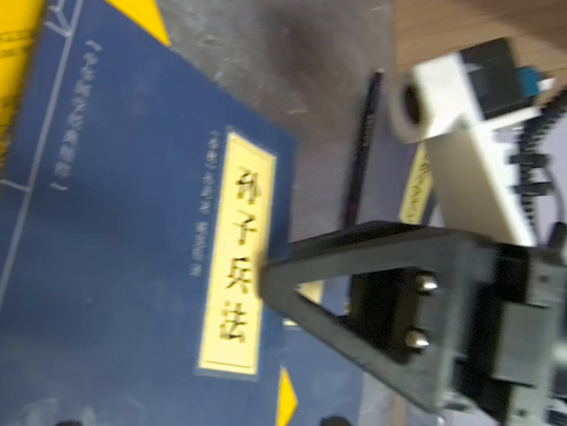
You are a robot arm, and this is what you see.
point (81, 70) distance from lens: 12.7 centimetres
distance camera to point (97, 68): 13.3 centimetres
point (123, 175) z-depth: 13.8 centimetres
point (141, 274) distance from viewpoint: 14.1 centimetres
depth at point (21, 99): 11.2 centimetres
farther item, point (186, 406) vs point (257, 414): Point (257, 414)
